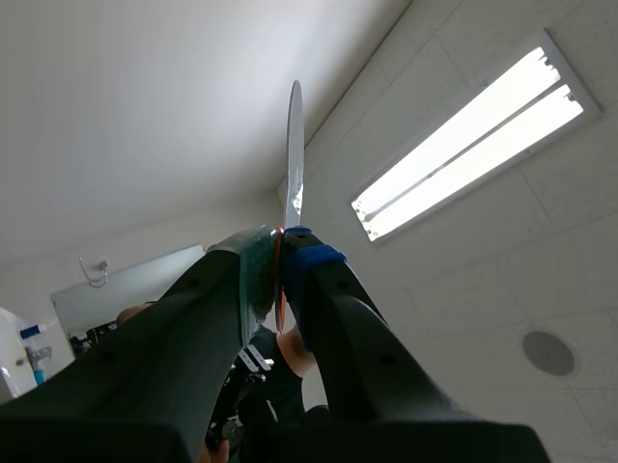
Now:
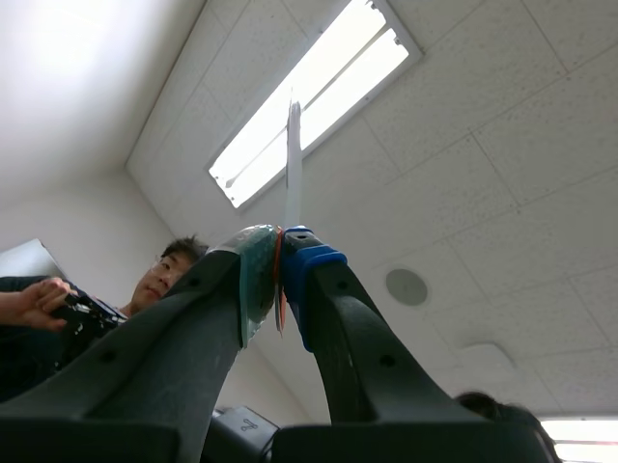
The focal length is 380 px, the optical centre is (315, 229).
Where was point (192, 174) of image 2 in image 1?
[335, 204]
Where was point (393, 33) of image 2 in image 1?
[567, 89]
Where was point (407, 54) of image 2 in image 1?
[581, 110]
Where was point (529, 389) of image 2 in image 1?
out of view
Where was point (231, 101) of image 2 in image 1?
[383, 143]
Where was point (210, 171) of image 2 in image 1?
[353, 204]
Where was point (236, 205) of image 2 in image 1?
[371, 239]
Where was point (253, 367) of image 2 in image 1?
hidden
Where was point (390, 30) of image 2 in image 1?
[564, 86]
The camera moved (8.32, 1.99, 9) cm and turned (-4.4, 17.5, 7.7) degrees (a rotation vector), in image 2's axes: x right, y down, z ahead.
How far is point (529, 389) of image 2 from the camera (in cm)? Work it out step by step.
Match in image 1: out of view, so can't triangulate
Depth by eye ≈ 146.7 cm
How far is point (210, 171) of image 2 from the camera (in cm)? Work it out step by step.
Match in image 1: (353, 204)
Lens distortion: small
With the camera's turn undone = (353, 204) rotated by (4.4, -17.5, -7.7) degrees = (230, 177)
Disparity in x = 230 - 210 = 20 px
Pixels from centre = 230 - 315 = -85 px
Depth = (focal length * move right - pixels from centre * move ahead) / disparity = (380 * 8.32 - (-85) * 9) / 20 = (3161.6 - (-765)) / 20 = 3926.6 / 20 = 196.3 cm
